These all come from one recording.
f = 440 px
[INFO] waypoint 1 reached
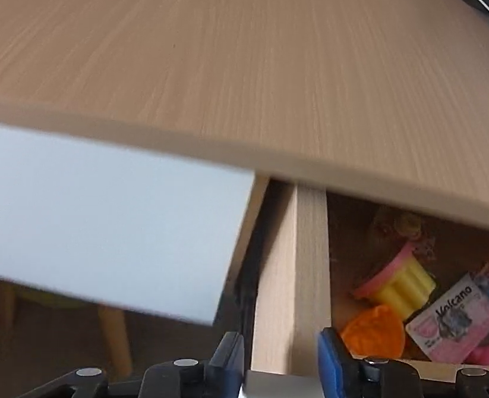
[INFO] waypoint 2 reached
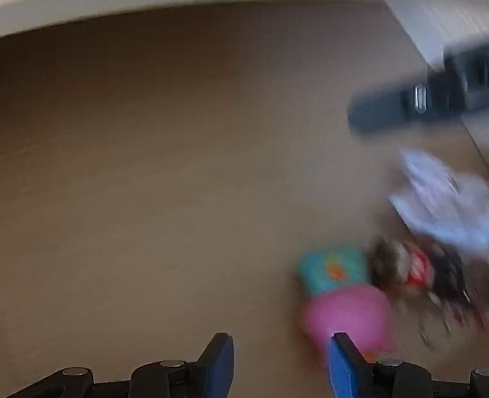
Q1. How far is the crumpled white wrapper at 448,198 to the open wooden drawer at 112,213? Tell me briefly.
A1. The distance is about 8.2 inches.

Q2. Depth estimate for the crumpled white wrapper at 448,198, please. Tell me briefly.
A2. That's 10.7 inches.

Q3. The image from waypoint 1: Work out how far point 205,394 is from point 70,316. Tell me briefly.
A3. Somewhere around 35.3 inches.

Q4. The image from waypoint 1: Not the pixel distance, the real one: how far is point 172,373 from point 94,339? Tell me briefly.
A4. Around 34.1 inches.

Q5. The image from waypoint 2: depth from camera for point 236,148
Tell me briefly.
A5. It's about 11.2 inches away.

